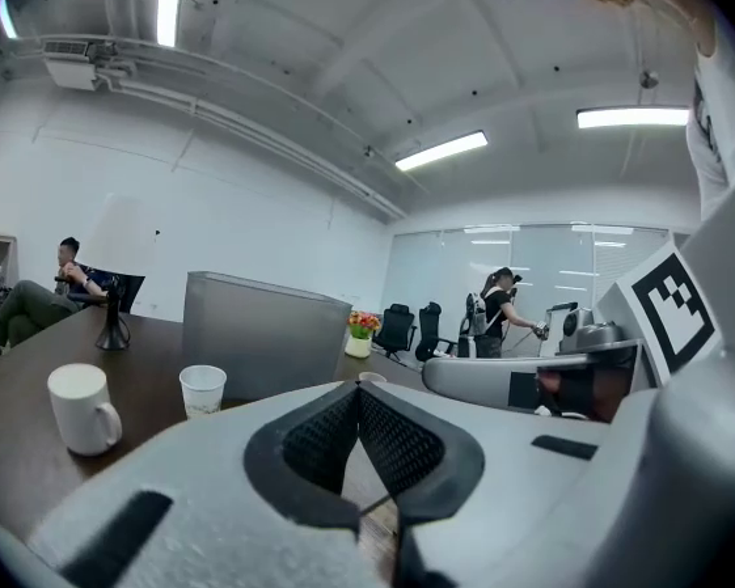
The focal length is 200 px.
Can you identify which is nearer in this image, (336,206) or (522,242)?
(522,242)

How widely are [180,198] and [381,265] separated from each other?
3.519m

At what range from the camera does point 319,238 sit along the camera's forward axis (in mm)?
3121

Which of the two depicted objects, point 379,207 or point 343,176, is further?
point 379,207

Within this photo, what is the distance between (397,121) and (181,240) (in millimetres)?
3506

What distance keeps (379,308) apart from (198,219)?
3.388m

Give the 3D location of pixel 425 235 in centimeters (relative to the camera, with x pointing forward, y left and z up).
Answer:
(338.7, -103.7, 104.7)

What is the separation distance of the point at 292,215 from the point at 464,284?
9.165 feet

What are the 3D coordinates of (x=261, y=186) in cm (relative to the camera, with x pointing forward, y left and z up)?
(239.0, 151.6, 155.1)

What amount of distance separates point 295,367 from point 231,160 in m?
3.110

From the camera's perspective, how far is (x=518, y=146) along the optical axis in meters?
2.108

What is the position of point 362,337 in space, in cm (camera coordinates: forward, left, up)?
(82.9, 2.1, -18.4)

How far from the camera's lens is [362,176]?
3.248 m

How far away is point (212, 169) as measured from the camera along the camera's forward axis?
189.7cm

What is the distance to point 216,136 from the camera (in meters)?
1.812

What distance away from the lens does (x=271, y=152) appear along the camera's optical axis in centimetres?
239.4

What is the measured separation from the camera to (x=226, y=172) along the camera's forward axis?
202.4 cm

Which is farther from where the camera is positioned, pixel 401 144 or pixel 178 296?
pixel 401 144

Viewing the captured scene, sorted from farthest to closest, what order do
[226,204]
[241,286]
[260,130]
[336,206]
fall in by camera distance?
1. [336,206]
2. [226,204]
3. [260,130]
4. [241,286]

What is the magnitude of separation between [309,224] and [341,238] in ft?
2.091

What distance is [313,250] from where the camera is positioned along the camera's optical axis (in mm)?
3079

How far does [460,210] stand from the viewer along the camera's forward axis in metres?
2.927

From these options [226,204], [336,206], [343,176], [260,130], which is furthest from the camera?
[336,206]
